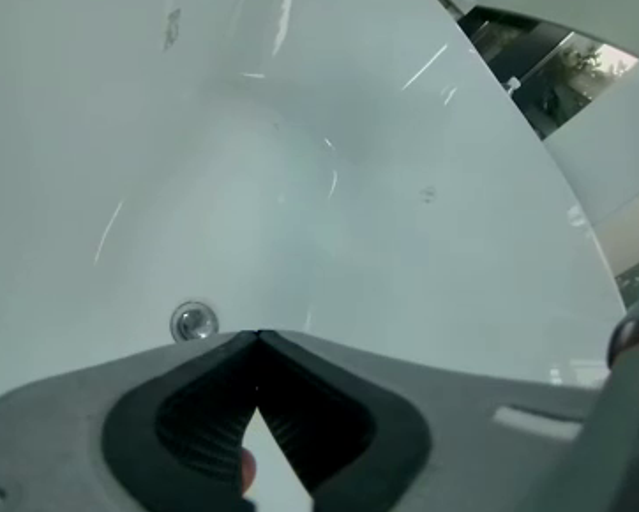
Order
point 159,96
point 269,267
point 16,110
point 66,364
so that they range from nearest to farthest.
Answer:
point 16,110 < point 66,364 < point 159,96 < point 269,267

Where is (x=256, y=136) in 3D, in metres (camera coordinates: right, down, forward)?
(-0.134, -0.265, 0.541)

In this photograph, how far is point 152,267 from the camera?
322 mm

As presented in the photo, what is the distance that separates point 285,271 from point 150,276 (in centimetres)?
21.8

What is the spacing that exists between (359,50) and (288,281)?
674 mm

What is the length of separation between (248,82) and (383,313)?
621 mm

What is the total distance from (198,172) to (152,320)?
0.852ft

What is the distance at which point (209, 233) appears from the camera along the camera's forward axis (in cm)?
39.8

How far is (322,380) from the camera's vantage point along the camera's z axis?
0.263ft

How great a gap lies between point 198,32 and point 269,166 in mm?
297

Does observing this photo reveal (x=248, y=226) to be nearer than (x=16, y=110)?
No

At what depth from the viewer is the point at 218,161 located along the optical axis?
0.451 m

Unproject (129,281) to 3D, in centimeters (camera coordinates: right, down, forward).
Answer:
(-24.2, 4.2, 29.4)

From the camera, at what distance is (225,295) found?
0.388 metres

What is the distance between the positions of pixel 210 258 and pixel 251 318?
0.367 ft

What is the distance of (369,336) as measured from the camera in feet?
1.460

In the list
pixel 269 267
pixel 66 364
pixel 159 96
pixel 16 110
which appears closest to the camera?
pixel 16 110

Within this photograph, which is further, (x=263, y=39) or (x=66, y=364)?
(x=263, y=39)

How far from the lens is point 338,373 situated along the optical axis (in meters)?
0.083

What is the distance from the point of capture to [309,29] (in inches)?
23.09

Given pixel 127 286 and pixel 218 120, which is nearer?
pixel 127 286

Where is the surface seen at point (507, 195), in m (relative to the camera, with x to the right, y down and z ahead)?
(0.312, -0.087, 0.405)

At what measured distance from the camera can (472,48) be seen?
58.1cm
